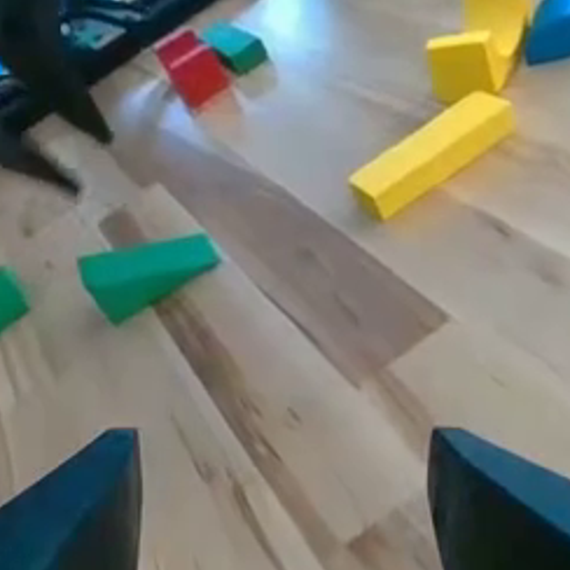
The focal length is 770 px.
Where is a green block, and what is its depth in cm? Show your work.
Pixel: (131, 276)
Opposite edges: (92, 294), (206, 237)
Size in the image = √((206 − 92)² + (294 − 237)²) = 127 px
True size ≈ 6.1 cm
Distance from the camera = focal length × true size / size in the image = 770 × 6.1 / 127 = 37.0 cm
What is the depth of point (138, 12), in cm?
63.7
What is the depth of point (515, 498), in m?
0.08
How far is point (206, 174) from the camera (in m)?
0.43
